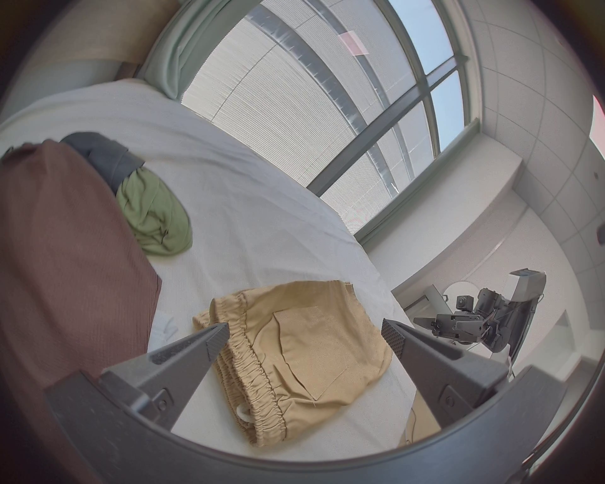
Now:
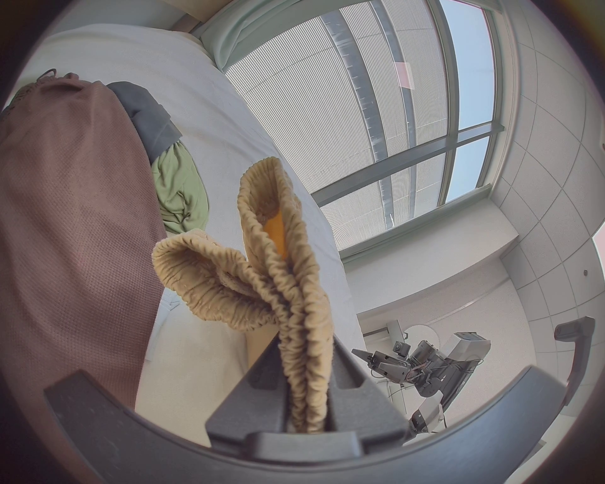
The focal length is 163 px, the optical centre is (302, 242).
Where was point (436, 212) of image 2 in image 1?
[434, 164]
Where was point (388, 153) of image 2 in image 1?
[367, 123]
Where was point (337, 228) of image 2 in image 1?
[343, 213]
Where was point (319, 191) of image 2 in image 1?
[313, 182]
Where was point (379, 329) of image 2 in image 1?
[417, 299]
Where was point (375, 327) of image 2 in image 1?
[413, 298]
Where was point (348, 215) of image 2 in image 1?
[350, 197]
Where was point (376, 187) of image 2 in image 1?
[368, 160]
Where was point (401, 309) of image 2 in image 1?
[433, 273]
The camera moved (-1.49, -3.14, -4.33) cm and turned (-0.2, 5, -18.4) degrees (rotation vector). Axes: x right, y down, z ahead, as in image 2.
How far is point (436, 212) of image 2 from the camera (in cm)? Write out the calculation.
Match in image 1: (434, 164)
Lens distortion: too large to triangulate
Depth by eye ≈ 179.2 cm
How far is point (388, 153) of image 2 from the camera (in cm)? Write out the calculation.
Match in image 1: (367, 123)
Lens distortion: too large to triangulate
Depth by eye ≈ 133.8 cm
